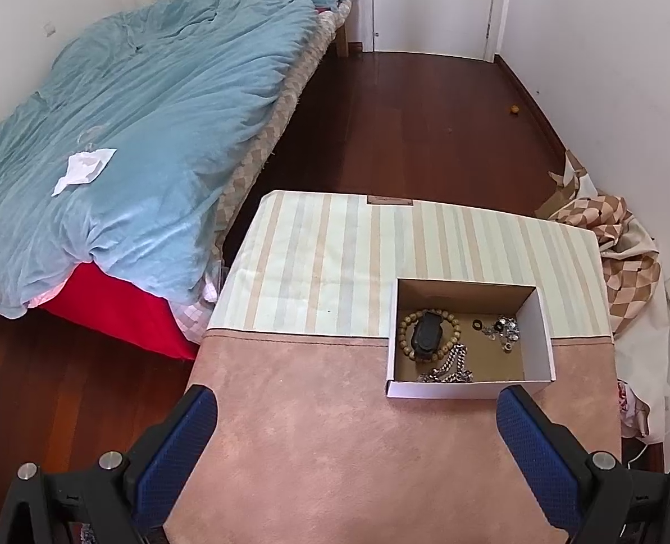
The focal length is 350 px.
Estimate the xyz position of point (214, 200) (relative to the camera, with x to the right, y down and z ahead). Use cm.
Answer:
(-19.0, -11.3, 51.1)

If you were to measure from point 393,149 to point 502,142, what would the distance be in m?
0.530

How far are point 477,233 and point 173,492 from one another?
51.5 centimetres

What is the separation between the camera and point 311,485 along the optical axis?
12.61 inches

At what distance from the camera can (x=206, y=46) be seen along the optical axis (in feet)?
2.795

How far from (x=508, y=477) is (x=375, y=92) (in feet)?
5.968

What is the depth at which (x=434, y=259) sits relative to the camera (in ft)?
1.565

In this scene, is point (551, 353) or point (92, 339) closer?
point (551, 353)

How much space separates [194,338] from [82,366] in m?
0.660

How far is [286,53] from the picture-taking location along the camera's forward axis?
30.64 inches

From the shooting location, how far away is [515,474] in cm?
30.0

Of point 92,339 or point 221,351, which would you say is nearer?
point 221,351

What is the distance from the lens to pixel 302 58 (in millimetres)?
987

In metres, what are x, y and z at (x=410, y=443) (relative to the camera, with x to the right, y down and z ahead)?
(0.082, 0.188, 0.339)

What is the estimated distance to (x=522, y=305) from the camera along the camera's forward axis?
389 millimetres

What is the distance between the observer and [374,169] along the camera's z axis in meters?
1.284

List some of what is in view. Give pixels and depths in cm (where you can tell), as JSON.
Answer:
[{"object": "striped cloth", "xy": [330, 266], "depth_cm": 48.3}, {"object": "white scrap", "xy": [83, 168], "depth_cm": 40.9}, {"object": "bench", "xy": [364, 496], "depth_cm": 30.9}, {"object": "box", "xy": [543, 325], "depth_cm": 32.8}, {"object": "silver chain", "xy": [451, 370]}]

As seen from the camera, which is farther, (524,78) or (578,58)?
(524,78)
